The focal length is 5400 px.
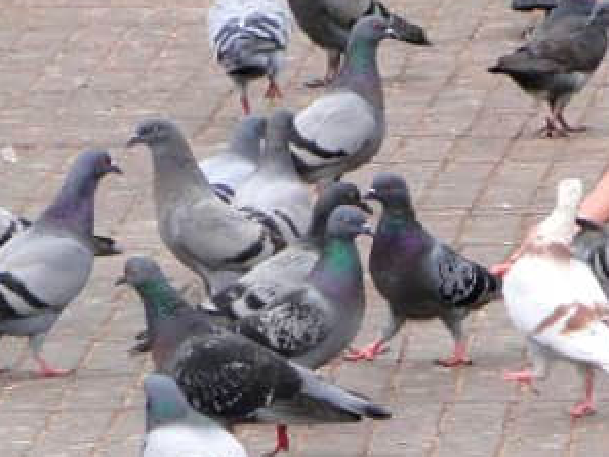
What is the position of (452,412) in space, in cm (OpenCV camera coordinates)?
(36, 45, 1319)

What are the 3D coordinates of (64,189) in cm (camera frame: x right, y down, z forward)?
(-65, -11, 1462)

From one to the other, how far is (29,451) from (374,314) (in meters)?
2.23

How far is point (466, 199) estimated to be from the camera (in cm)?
1680

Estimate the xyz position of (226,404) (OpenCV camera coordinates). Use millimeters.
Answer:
(-177, 401, 12296)

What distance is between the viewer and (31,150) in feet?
60.2

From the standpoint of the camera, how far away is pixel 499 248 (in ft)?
51.6

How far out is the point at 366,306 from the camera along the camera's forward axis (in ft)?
48.3

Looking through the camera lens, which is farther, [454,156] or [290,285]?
[454,156]

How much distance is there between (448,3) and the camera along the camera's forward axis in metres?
21.9

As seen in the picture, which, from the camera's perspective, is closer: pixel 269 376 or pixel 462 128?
pixel 269 376

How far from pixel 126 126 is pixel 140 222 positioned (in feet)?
6.87

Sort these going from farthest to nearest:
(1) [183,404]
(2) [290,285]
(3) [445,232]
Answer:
1. (3) [445,232]
2. (2) [290,285]
3. (1) [183,404]

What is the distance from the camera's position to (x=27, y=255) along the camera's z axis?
1424cm

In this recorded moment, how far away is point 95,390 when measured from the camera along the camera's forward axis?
1386cm

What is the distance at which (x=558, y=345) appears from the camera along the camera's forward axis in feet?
41.7

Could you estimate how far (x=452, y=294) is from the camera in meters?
13.7

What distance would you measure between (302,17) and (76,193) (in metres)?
5.86

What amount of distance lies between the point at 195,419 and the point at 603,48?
277 inches

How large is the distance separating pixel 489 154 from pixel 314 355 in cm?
464

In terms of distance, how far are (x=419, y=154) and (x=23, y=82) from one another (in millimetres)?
2700

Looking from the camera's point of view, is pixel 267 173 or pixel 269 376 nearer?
pixel 269 376

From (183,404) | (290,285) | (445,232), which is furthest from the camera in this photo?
(445,232)
